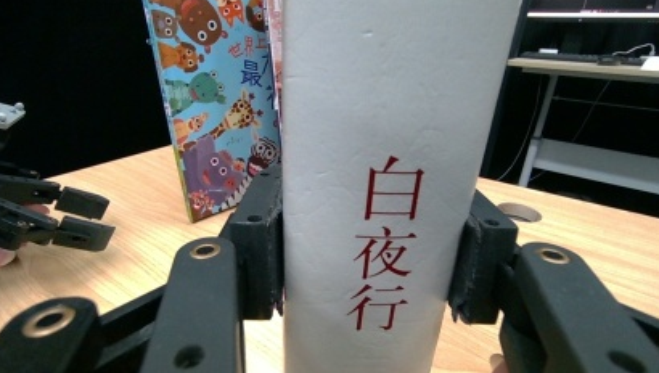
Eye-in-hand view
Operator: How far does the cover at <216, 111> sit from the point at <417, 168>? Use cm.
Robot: 33.9 centimetres
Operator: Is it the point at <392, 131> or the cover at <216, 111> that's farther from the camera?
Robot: The cover at <216, 111>
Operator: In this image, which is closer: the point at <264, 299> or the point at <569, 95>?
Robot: The point at <264, 299>
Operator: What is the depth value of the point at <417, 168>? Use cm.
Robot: 7.1 centimetres
